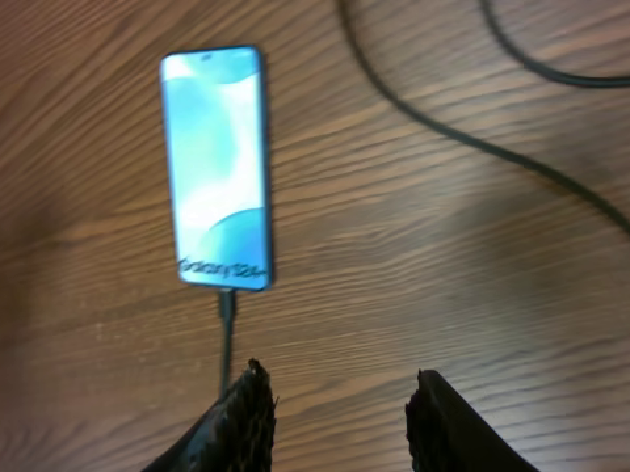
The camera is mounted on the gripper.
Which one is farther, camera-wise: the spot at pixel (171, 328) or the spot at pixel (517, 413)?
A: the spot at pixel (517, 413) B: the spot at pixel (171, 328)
B
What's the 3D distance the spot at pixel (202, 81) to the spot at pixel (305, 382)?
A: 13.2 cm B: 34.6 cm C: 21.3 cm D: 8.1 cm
C
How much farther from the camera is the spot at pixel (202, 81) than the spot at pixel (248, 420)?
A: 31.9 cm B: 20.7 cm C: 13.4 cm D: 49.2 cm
B
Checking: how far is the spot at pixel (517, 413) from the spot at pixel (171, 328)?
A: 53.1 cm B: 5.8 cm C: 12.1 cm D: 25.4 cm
D
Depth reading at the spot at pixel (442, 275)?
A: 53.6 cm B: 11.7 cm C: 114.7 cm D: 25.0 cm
D
